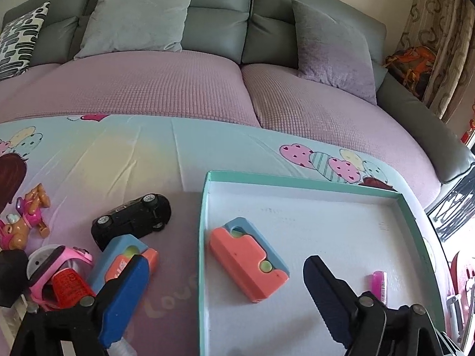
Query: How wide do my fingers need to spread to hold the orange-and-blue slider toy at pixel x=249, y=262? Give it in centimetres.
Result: ~4.1 cm
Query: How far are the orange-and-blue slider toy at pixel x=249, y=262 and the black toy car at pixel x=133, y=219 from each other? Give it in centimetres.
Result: ~10.1 cm
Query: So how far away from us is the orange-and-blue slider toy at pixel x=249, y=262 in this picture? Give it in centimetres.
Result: ~15.7 cm
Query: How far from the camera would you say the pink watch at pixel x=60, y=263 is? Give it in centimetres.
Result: ~11.3 cm
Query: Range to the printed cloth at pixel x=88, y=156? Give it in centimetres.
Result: ~22.2 cm
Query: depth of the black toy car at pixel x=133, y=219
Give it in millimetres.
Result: ~164 mm
